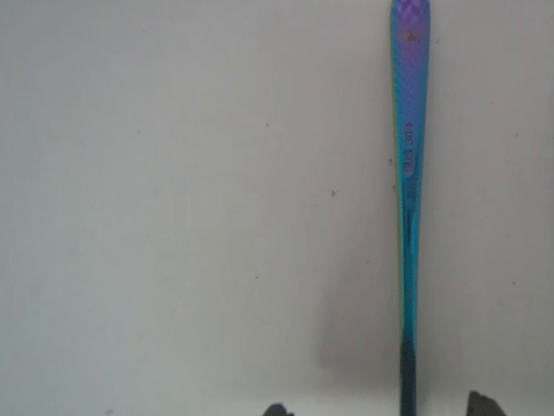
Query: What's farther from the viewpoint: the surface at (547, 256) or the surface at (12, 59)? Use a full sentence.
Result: Between the surface at (547, 256) and the surface at (12, 59), the greater distance from the camera belongs to the surface at (12, 59).
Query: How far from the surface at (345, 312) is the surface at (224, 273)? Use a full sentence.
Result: Going straight from the surface at (224, 273) to the surface at (345, 312) covers 0.042 m.
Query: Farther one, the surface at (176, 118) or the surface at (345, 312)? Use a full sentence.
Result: Of the surface at (176, 118) and the surface at (345, 312), the one with the larger depth is the surface at (176, 118).
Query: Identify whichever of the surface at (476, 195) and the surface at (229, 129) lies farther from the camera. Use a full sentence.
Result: In terms of distance to the camera, between the surface at (476, 195) and the surface at (229, 129) the larger belongs to the surface at (229, 129).
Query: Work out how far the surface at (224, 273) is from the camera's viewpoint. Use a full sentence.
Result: The distance between the lens and the surface at (224, 273) is 0.131 m.
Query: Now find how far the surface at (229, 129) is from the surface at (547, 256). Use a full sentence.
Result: As the crow flies, the surface at (547, 256) to the surface at (229, 129) is 0.109 m.
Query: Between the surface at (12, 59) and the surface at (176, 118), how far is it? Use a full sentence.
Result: In the real scene, the surface at (176, 118) and the surface at (12, 59) are separated by 0.068 m, point to point.
